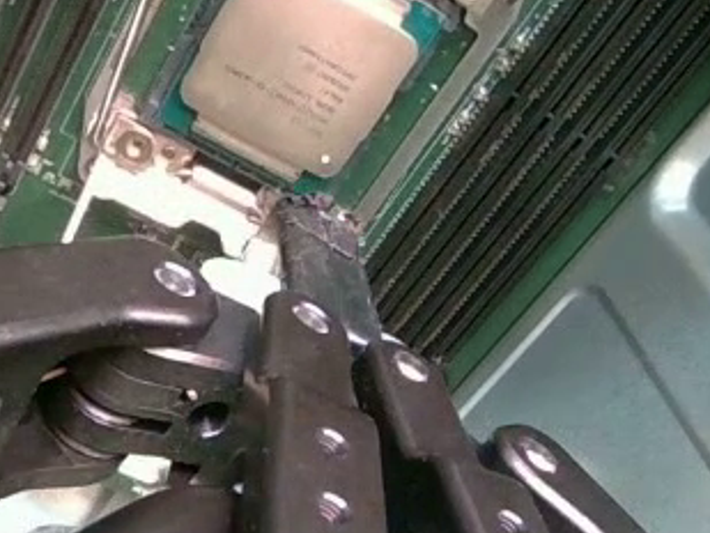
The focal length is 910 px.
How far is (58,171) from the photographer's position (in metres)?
0.218

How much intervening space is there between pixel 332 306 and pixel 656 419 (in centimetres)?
9.5

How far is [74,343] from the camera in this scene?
94mm

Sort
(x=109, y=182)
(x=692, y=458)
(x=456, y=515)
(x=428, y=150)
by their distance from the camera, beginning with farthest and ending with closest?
(x=428, y=150)
(x=109, y=182)
(x=692, y=458)
(x=456, y=515)

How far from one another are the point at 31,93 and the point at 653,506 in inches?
6.36

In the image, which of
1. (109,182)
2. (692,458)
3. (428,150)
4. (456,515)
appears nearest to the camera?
(456,515)

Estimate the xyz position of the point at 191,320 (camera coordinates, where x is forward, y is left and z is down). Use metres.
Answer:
(0.107, 0.019, 0.006)

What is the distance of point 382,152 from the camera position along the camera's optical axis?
0.744 feet

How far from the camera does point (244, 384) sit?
0.108m

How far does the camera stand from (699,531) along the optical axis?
177 mm

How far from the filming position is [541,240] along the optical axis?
242mm

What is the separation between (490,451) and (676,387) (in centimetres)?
9.1

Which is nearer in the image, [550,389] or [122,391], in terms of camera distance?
[122,391]

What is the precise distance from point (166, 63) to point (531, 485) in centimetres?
13.3

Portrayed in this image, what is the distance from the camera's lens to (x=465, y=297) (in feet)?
0.818

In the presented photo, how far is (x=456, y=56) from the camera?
21.7 centimetres

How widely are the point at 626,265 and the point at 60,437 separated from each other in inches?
6.43

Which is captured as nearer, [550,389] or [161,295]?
[161,295]

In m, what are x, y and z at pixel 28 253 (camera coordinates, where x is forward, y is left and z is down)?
(0.098, 0.036, -0.001)

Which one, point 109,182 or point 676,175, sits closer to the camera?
point 109,182

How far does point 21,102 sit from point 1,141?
0.036ft

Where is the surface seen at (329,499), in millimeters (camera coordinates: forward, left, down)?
(84, 2, 22)

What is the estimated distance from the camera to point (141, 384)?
105 mm
